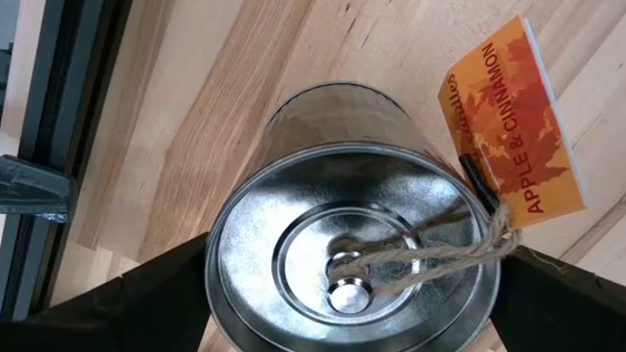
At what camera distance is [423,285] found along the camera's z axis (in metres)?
0.093

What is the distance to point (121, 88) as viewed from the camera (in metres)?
0.165

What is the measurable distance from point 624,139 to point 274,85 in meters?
0.163

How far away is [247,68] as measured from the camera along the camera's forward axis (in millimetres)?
160

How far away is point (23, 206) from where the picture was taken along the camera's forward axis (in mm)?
151

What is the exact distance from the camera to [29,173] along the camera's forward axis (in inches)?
6.04

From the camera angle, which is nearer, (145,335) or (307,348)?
(145,335)

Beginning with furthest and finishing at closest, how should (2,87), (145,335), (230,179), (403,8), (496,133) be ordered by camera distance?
(2,87) > (230,179) > (403,8) > (496,133) > (145,335)

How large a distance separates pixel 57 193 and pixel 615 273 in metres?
0.282

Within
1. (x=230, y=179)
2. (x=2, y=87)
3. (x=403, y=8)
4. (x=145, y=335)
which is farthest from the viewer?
(x=2, y=87)

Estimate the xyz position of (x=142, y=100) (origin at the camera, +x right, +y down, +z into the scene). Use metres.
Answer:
(-0.078, -0.034, 0.166)

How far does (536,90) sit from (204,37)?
0.128 meters

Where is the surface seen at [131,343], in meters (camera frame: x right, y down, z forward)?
(-0.032, 0.030, 0.063)

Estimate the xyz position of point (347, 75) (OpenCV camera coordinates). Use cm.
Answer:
(1.5, -4.4, 15.9)

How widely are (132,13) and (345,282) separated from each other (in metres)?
0.142

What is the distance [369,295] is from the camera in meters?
0.086

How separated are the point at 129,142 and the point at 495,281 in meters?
0.165

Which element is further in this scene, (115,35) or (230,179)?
(230,179)

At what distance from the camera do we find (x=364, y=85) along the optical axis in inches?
6.30

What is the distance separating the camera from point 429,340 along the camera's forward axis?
0.323 ft

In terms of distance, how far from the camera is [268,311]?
97mm

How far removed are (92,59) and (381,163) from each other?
129 millimetres

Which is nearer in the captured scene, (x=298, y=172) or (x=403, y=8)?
(x=298, y=172)
